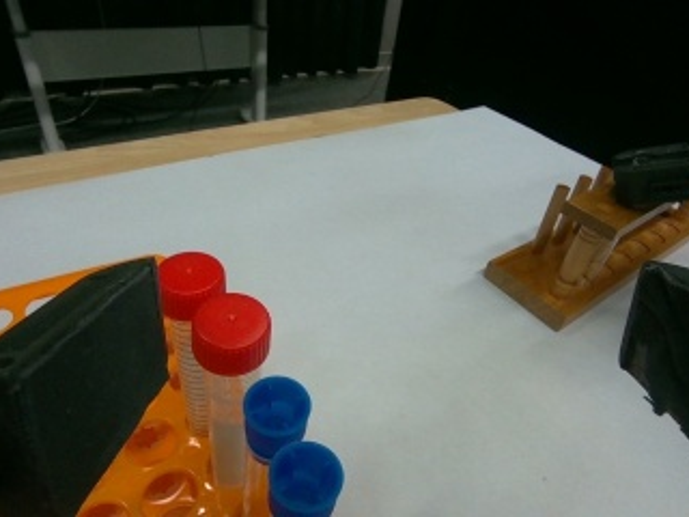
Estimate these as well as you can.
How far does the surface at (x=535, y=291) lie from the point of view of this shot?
About 32.2cm

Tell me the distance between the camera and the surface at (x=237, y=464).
About 15.5cm

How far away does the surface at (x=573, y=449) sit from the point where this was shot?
About 24.6cm

